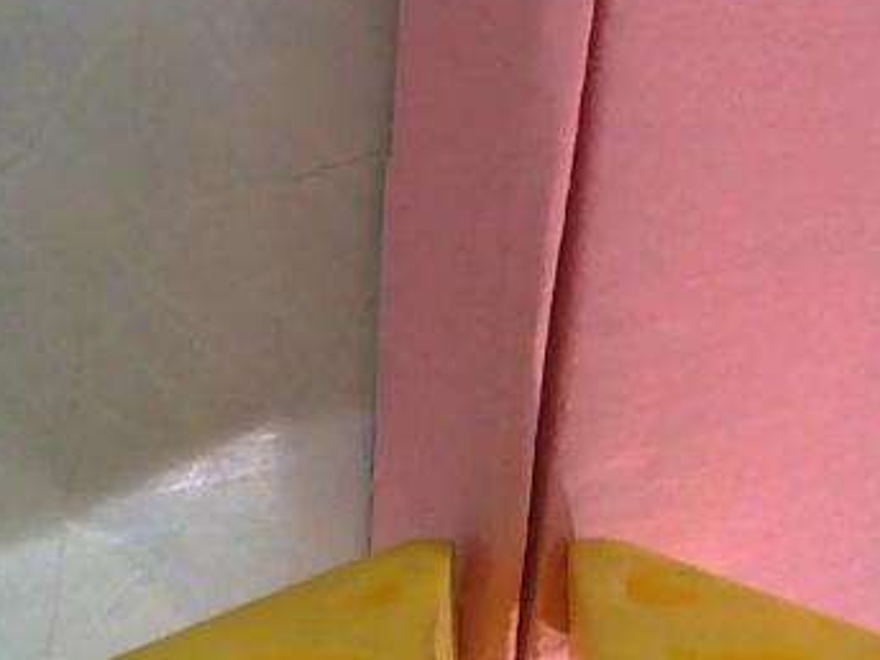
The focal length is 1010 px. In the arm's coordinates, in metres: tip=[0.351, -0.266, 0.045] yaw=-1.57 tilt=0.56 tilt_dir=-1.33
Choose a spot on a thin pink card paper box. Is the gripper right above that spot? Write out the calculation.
Thin pink card paper box: pixel (860, 185)
Spot straight below the gripper: (510, 593)
Error right in the picture ≈ 0.041 m
Error up in the picture ≈ 0.033 m
Picture right, in the arm's axes = (cos(yaw), sin(yaw)) = (cos(-1.57), sin(-1.57)) = (0.001, -1.000)
Picture up, in the arm's axes = (-sin(yaw), cos(yaw)) = (1.000, 0.001)
Move = error right × picture right + error up × picture up = 0.041 × (0.001, -1.000) + 0.033 × (1.000, 0.001) = (0.033, -0.041) m
Goal = tip + move = (0.351, -0.266) + (0.033, -0.041) = (0.384, -0.307) m
Length of the move = √(0.033² + (-0.041)²) = 0.053 m
Lined up (within 0.02 m)? 0.053 ≥ 0.02, so no
